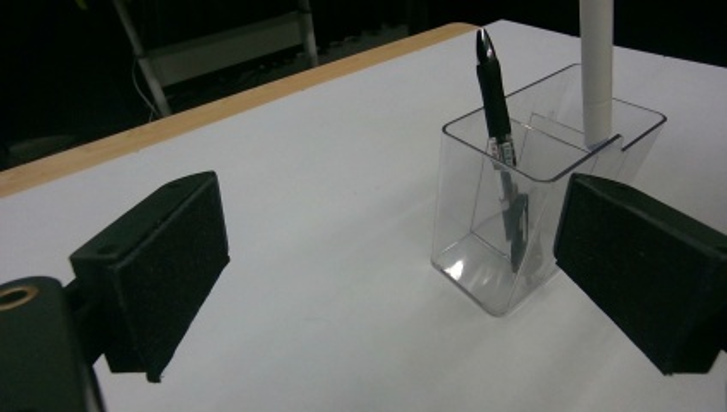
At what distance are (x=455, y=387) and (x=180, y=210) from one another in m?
0.17

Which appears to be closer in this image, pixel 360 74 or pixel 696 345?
pixel 696 345

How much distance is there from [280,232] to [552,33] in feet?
1.76

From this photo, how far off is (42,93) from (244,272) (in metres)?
1.80

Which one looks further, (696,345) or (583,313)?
(583,313)

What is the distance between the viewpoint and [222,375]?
203mm

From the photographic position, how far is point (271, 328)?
22.3 centimetres

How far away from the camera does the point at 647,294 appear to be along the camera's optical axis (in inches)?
2.61

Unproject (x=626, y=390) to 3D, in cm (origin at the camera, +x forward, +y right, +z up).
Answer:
(18.5, 13.2, -9.2)

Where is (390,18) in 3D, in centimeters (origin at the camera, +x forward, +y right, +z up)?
(260.1, 18.5, 132.0)

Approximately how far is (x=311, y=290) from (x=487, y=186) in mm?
131

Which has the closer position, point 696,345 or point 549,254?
point 696,345

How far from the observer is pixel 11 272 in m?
0.27

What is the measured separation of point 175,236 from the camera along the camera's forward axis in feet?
0.22

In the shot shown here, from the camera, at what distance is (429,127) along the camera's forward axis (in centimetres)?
38.5

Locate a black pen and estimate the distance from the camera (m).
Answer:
(499, 129), 0.158 m

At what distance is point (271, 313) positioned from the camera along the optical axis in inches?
9.09

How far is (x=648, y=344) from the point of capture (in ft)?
0.22
